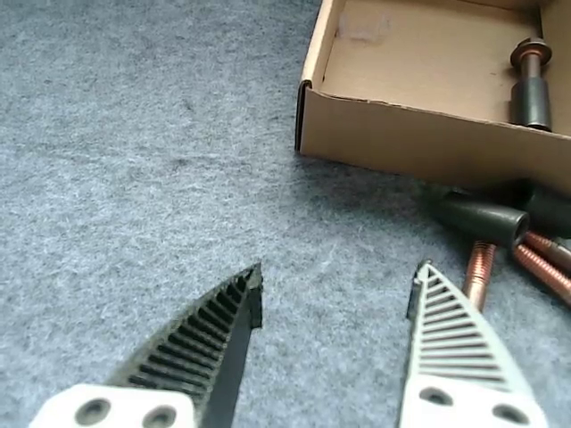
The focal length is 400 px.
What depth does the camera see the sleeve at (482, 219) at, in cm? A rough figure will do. About 18 cm.
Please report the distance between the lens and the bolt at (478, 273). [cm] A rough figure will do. It's roughly 18 cm from the lens.
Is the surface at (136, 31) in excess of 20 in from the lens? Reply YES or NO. NO.
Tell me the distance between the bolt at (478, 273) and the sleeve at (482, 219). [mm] About 23 mm apart.
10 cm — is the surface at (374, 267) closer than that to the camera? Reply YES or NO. NO.
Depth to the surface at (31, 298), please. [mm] Around 175 mm.
